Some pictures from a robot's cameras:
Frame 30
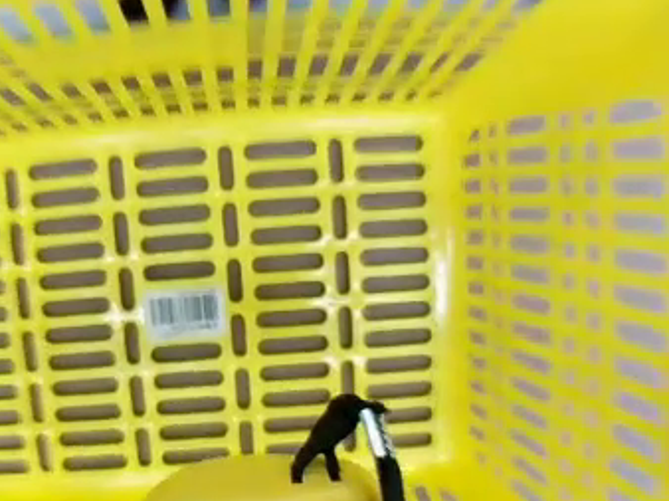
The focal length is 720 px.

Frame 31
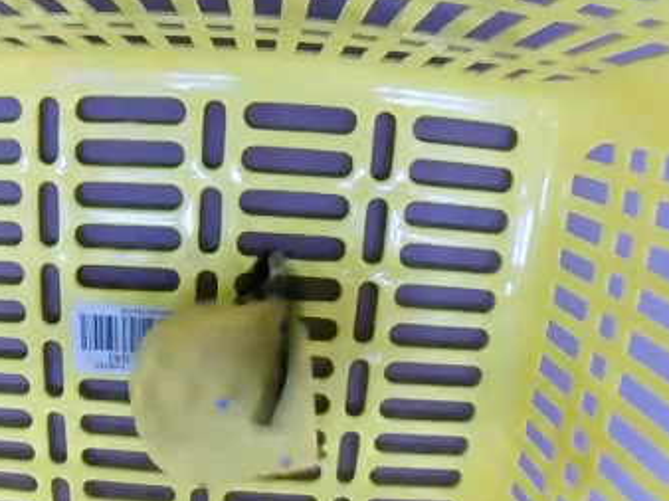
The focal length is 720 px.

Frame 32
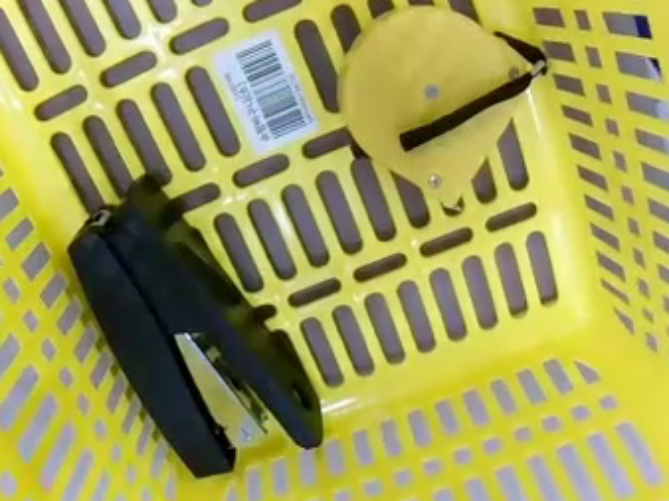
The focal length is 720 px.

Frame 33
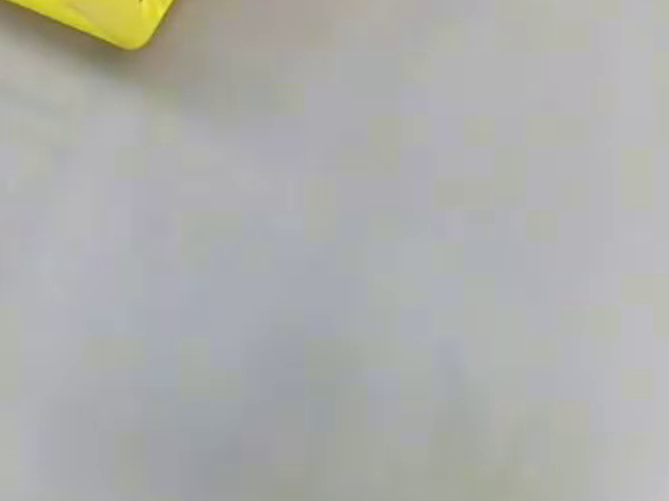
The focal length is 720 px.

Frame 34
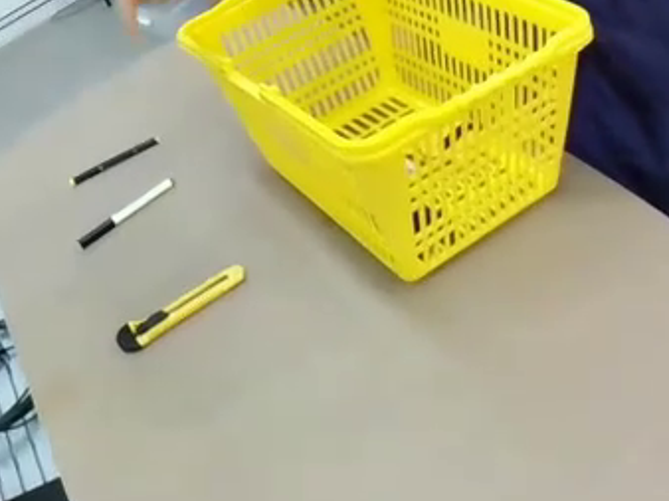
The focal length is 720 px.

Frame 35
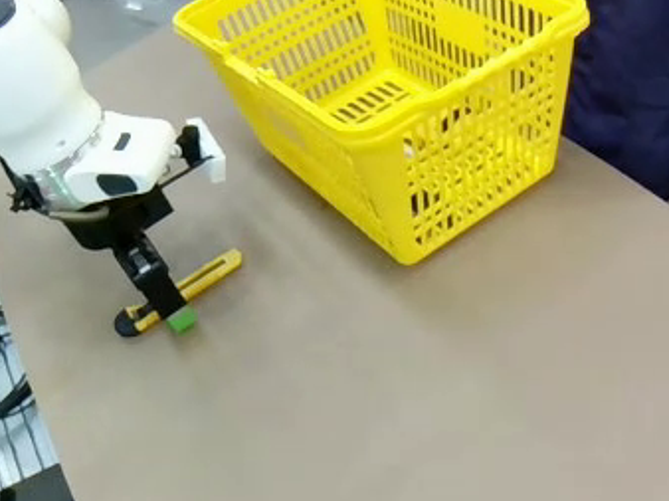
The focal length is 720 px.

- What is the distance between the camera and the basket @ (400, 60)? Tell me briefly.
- Roughly 33.2 inches from the viewpoint.
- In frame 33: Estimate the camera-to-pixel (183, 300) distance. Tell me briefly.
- Somewhere near 16.8 inches.
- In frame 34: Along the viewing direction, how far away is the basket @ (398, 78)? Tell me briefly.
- Looks like 33.7 inches.
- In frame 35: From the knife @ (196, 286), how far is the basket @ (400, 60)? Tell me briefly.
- Looks like 14.6 inches.
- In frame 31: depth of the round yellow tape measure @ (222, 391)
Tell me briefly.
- Estimated at 8.0 inches.
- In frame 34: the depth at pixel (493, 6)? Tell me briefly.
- Close to 25.4 inches.
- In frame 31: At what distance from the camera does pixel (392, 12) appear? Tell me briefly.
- About 5.7 inches from the camera.
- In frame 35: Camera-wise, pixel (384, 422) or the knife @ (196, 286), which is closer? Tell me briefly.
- Pixel (384, 422) is in front.
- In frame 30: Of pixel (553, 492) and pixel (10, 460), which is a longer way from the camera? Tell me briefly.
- Pixel (10, 460) lies farther out.
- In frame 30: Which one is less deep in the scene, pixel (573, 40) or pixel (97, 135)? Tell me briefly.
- Pixel (573, 40), by the look of it.
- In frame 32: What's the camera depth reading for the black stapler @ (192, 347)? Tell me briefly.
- Roughly 10.2 inches from the viewpoint.
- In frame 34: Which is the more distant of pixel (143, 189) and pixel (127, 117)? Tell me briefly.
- Pixel (127, 117), it's more distant.
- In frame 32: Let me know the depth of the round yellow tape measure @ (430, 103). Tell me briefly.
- Approximately 9.3 inches.
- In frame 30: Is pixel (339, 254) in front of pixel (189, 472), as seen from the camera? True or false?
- False.
